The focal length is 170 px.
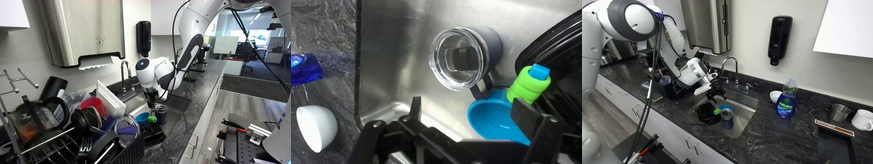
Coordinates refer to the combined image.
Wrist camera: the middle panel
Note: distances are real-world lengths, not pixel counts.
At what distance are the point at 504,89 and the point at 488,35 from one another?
114 millimetres

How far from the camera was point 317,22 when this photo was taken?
356mm

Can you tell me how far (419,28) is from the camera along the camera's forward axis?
384 millimetres

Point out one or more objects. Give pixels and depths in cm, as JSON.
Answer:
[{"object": "lid", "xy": [458, 59], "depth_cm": 24.0}, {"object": "blue cup", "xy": [493, 116], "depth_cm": 34.2}, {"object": "green handle", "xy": [527, 86], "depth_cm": 22.3}]

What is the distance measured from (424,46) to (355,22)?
15.5 centimetres

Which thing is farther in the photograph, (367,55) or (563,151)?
(367,55)

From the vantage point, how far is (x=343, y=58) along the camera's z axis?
339 millimetres

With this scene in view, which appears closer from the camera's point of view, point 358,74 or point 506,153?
point 506,153

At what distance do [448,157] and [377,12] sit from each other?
12.25 inches

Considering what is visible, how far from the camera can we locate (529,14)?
0.891ft

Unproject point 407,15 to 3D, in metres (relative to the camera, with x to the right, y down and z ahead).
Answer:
(-0.063, -0.149, 0.368)

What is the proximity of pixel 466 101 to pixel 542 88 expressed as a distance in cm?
18.2

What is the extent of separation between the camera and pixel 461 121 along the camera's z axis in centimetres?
40.2

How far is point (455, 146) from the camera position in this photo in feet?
0.268

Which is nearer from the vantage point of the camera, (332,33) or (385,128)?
(385,128)

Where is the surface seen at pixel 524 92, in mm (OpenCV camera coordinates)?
(121, 14, 229)

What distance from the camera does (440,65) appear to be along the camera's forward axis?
10.45 inches

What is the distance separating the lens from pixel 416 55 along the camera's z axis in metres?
0.409
